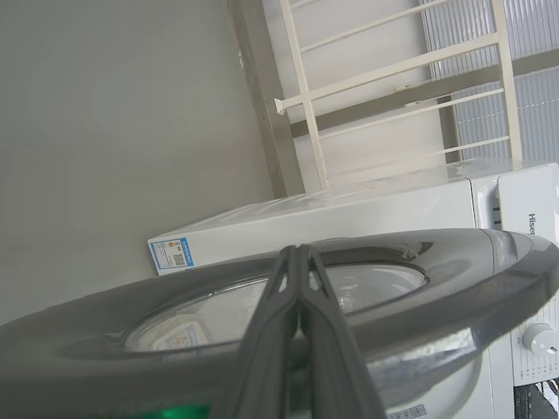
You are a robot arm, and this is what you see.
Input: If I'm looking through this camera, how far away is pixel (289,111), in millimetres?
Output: 1323
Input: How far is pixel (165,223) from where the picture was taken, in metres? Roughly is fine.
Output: 0.73
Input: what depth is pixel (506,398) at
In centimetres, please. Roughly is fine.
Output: 45
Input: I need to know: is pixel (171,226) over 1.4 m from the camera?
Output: no
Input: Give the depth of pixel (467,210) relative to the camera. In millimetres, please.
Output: 411
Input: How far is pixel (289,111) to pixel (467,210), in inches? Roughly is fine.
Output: 41
